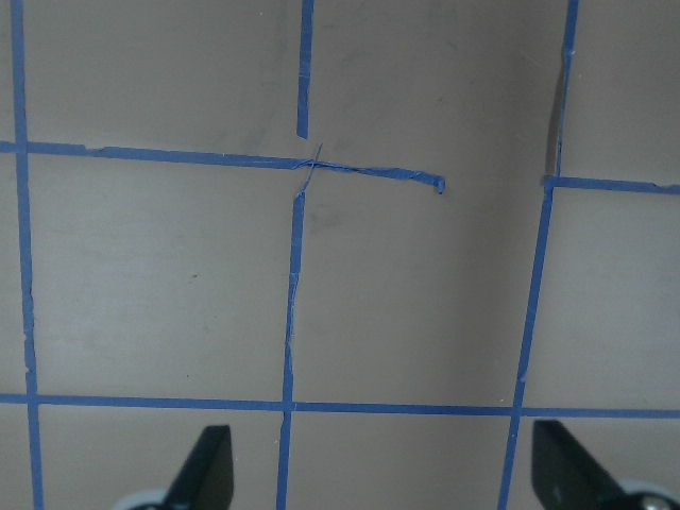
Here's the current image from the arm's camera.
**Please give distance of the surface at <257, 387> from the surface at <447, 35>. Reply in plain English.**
The surface at <447, 35> lies at a distance from the surface at <257, 387> of about 37.5 cm.

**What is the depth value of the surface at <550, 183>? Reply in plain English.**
The range from the camera to the surface at <550, 183> is 47.2 cm.

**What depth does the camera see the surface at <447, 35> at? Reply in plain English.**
From where the picture was taken, the surface at <447, 35> is about 43.9 cm away.

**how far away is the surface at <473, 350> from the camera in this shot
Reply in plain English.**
From the look of it, the surface at <473, 350> is 49.9 cm from the camera.

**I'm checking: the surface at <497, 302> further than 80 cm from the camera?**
no

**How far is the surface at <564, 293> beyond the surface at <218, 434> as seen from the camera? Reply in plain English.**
Seen from the camera, the surface at <564, 293> lies further off than the surface at <218, 434> by about 35.3 cm.

